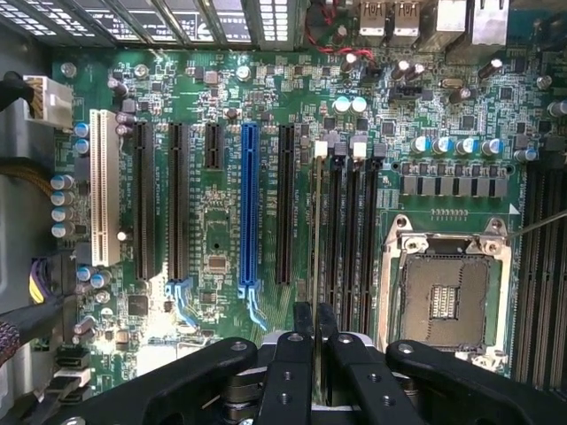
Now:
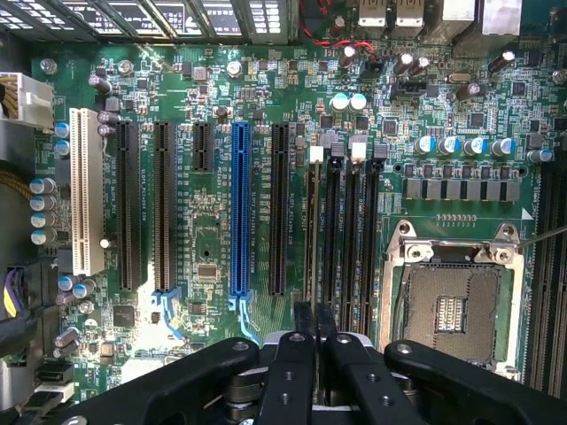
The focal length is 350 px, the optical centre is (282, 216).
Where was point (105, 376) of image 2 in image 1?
[120, 362]
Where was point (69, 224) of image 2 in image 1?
[87, 218]
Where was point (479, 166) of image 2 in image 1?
[470, 164]
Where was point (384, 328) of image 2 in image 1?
[382, 316]
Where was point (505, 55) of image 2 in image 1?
[493, 62]
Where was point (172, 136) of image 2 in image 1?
[185, 136]
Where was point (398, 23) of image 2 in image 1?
[396, 32]
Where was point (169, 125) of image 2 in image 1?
[183, 125]
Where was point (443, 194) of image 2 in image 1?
[437, 190]
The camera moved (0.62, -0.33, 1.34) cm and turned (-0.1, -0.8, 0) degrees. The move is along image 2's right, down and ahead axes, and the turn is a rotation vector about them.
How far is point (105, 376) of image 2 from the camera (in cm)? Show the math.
Match in image 1: (120, 362)
Lens distortion: small
Without the rotation = (120, 362) rotated by (0.1, 0.8, 0) degrees = (126, 360)
Parallax in x = 126 − 105 = 21 px
Pixels from centre = 126 − 282 = -156 px
Depth = (focal length × move right − pixels from centre × move ahead) ÷ parallax = (350 × 0.62 − (-156) × 1.34) ÷ 21 = (217 − (-209.04)) ÷ 21 = 426.04 ÷ 21 = 20.3 cm
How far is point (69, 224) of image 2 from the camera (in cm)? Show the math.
Match in image 1: (87, 218)
Lens distortion: small
Without the rotation = (87, 218) rotated by (0.1, 0.8, 0) degrees = (93, 217)
Parallax in x = 93 − 69 = 24 px
Pixels from centre = 93 − 282 = -189 px
Depth = (focal length × move right − pixels from centre × move ahead) ÷ parallax = (350 × 0.62 − (-189) × 1.34) ÷ 24 = (217 − (-253.26)) ÷ 24 = 470.26 ÷ 24 = 19.6 cm
